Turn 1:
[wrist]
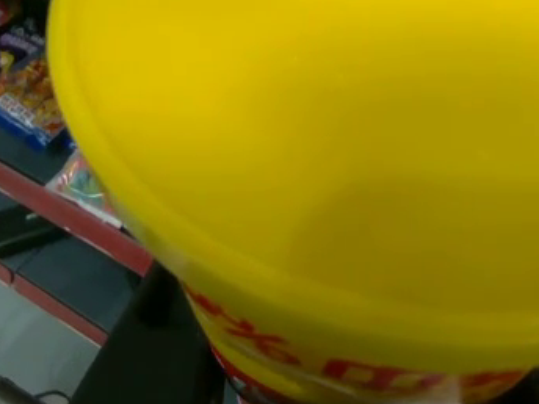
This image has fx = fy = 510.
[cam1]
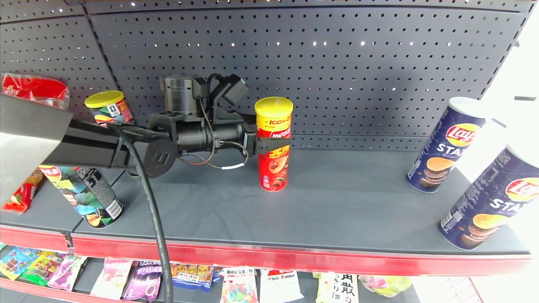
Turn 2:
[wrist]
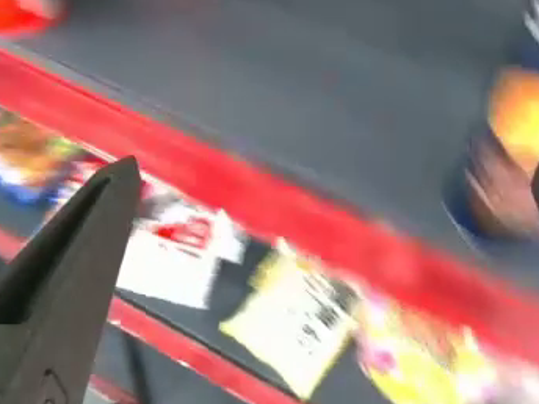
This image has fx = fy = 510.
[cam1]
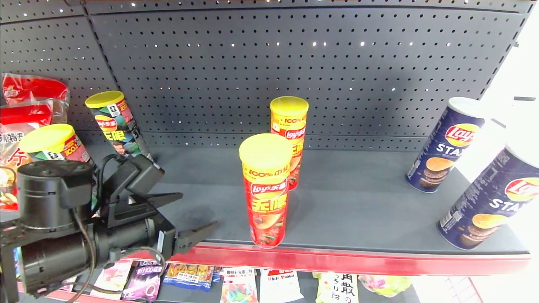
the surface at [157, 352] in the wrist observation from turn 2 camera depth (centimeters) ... 105
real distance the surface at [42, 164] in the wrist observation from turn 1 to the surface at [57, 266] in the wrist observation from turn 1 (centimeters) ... 43
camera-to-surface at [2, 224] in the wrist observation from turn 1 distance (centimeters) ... 111
